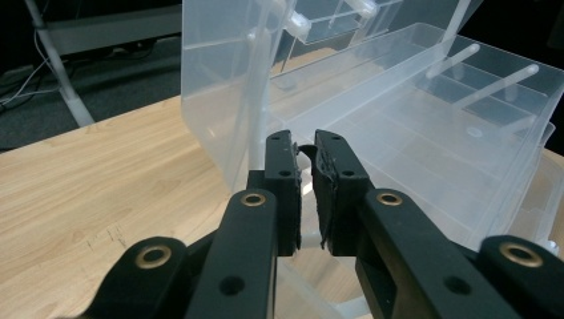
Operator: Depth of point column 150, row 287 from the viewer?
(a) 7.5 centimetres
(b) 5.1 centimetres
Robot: b
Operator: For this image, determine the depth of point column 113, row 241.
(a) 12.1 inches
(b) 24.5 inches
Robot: a
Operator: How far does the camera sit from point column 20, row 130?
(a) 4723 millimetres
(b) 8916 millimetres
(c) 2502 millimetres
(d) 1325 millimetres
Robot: d
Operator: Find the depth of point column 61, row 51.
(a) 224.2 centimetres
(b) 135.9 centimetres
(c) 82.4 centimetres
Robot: b
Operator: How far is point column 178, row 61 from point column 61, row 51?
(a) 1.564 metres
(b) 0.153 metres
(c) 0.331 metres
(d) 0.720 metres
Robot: d
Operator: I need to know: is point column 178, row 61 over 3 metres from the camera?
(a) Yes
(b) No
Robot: b
